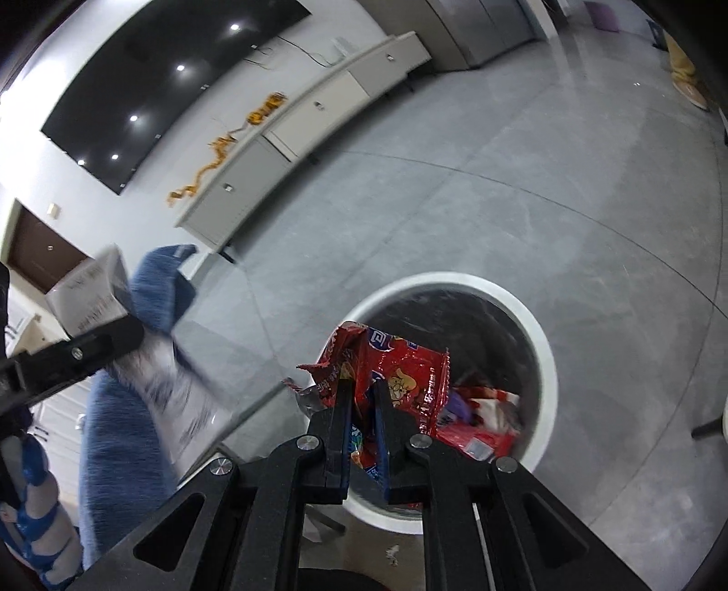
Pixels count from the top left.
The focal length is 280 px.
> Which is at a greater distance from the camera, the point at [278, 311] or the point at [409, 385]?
The point at [278, 311]
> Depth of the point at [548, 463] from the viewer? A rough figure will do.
32 centimetres
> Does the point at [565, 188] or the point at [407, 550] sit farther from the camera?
The point at [565, 188]
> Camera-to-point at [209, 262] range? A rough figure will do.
165 centimetres
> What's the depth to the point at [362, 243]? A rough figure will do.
83 centimetres
